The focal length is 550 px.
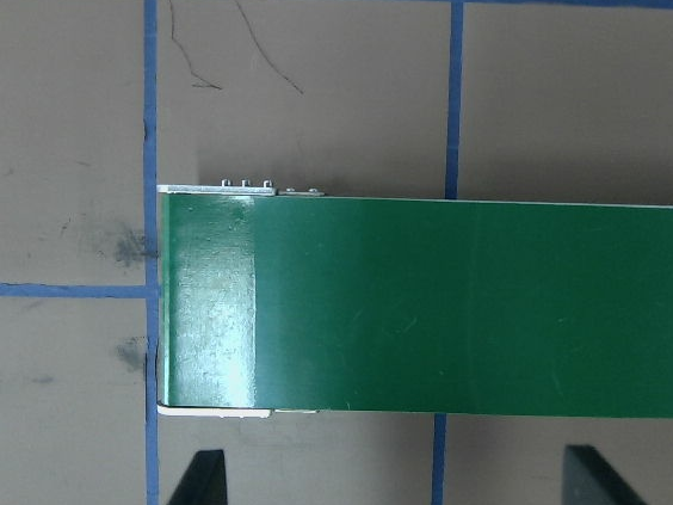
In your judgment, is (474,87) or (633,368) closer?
(633,368)

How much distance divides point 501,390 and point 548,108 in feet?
0.74

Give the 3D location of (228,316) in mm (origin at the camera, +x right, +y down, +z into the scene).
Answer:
(-75, 45, 386)

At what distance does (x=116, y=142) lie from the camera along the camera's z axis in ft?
1.47

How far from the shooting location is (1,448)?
46.7 cm

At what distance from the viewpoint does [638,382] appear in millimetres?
388

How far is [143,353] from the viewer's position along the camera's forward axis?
18.09 inches

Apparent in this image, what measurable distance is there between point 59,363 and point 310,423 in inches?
8.44

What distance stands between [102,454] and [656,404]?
1.438ft

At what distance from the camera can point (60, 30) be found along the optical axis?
44.1cm

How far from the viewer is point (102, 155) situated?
0.45 m

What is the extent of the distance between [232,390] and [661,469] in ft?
1.21

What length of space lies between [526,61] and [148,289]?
356 mm

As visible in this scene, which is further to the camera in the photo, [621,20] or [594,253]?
[621,20]

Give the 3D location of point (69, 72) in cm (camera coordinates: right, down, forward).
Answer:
(-21.1, -14.3, 44.3)

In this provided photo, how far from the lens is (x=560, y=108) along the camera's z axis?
0.44 meters

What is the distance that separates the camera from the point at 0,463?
1.535ft

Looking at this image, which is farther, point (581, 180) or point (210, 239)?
point (581, 180)

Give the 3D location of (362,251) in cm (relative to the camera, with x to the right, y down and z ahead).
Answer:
(1.8, -0.1, 38.3)

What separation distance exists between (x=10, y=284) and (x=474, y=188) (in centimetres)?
38.7

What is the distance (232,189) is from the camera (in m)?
0.38
